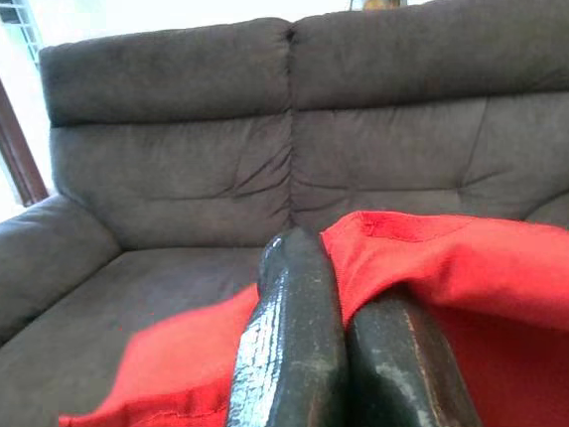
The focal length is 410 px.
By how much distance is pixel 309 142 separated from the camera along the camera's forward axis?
2.918 feet

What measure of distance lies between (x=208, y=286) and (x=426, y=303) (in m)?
0.727

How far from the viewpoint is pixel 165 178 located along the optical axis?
94.7 cm

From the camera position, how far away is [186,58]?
35.13 inches

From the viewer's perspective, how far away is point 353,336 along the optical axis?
2.39 inches

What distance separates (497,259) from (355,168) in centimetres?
80.8

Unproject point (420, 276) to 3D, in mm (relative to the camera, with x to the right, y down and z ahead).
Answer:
(22, 10, 65)

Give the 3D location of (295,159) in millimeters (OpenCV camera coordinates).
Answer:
(25, -121, 905)

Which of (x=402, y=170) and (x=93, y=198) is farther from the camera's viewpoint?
(x=93, y=198)

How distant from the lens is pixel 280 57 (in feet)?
2.858

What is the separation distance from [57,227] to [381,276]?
0.998 metres

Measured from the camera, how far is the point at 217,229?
928 millimetres

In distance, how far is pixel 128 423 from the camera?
85 millimetres

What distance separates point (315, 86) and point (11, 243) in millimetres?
704

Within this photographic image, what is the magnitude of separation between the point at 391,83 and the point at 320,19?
0.669 feet

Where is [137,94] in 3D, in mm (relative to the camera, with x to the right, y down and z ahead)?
(-332, -269, 932)

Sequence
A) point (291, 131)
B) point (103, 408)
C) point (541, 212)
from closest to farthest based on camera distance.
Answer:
point (103, 408) < point (541, 212) < point (291, 131)

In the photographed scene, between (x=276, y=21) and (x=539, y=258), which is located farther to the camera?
(x=276, y=21)

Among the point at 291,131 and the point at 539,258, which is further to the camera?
the point at 291,131

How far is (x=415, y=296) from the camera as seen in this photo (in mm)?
66

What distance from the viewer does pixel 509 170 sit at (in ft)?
2.556

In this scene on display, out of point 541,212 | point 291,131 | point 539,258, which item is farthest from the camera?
point 291,131

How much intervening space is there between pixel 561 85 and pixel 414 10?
1.048ft
